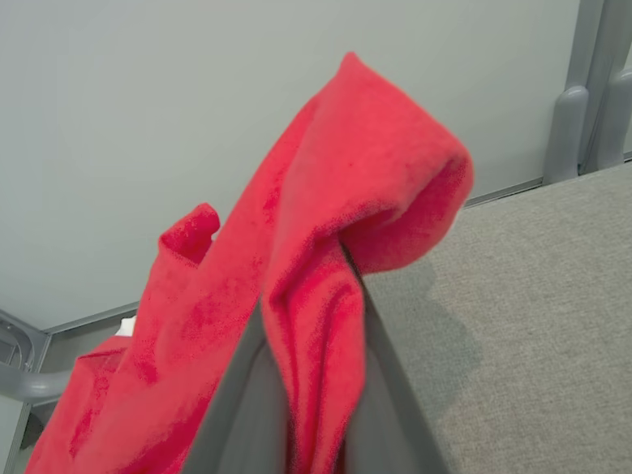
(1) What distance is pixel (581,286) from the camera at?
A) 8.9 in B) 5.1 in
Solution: A)
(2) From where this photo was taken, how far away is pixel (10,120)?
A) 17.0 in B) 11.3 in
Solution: A)
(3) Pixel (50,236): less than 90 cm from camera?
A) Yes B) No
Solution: A)
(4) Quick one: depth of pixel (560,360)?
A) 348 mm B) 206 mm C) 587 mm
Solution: B)
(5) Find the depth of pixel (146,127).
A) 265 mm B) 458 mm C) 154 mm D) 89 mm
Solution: B)
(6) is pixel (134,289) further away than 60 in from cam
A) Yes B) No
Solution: B)
